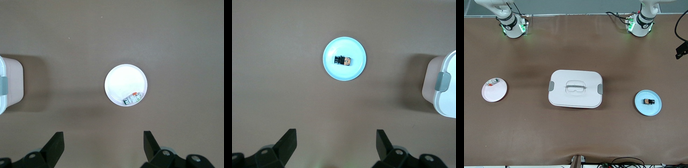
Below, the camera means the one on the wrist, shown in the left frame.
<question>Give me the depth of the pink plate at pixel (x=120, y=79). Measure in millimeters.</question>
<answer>597</answer>
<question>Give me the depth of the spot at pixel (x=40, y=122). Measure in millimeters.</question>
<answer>631</answer>
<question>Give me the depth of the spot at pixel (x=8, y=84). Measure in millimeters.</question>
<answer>490</answer>
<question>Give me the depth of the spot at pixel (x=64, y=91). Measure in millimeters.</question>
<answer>614</answer>
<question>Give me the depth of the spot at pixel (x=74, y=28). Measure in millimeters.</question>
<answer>584</answer>
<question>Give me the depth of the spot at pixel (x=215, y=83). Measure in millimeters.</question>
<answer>592</answer>
